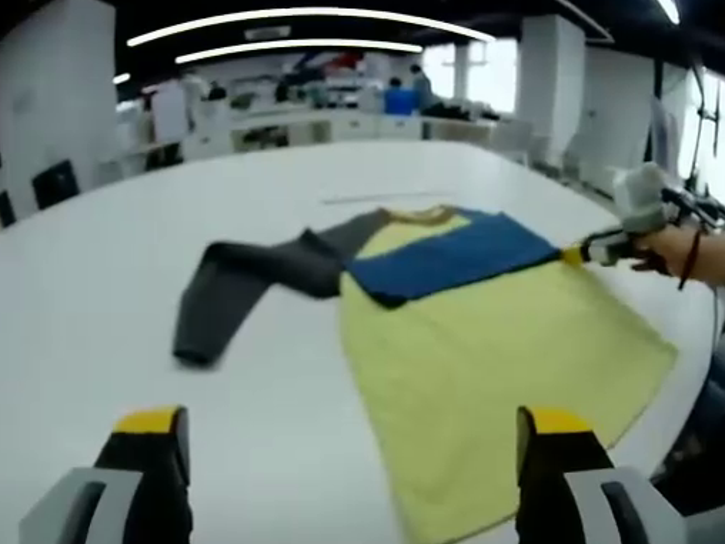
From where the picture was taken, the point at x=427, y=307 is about 293 millimeters away.
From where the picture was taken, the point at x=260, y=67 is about 4967 millimeters away.
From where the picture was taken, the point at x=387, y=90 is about 2412 millimeters away.
